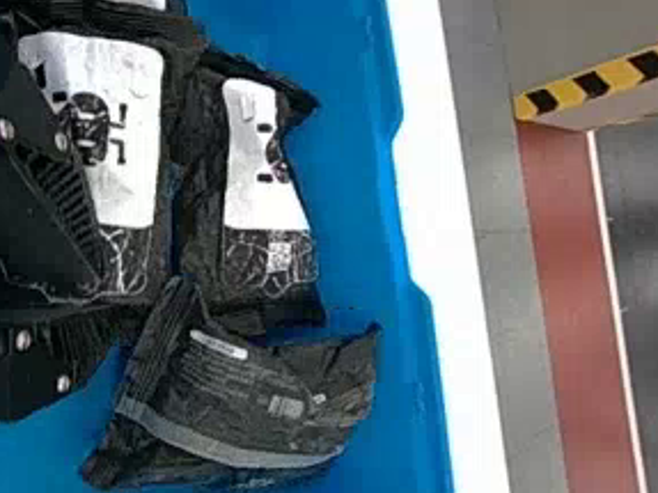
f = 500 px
the spot at x=523, y=28 z distance from camera = 7.2 ft.
the spot at x=317, y=230 z distance from camera = 0.9 ft.
the spot at x=512, y=310 z distance from camera = 6.7 ft.
the spot at x=198, y=159 z distance from camera = 0.8 ft.
the spot at x=613, y=473 z distance from camera = 8.4 ft.
the spot at x=631, y=225 z distance from camera = 10.5 ft.
sensor-to-spot at x=535, y=443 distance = 6.7 ft.
